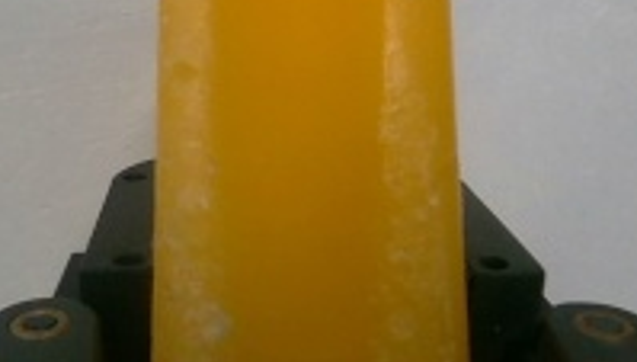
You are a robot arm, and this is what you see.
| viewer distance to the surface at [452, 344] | 7.4cm |
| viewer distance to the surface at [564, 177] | 15.3cm |
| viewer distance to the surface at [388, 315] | 7.3cm |
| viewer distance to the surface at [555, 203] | 15.1cm |
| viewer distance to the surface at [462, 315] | 7.6cm |
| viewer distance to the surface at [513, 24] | 15.8cm |
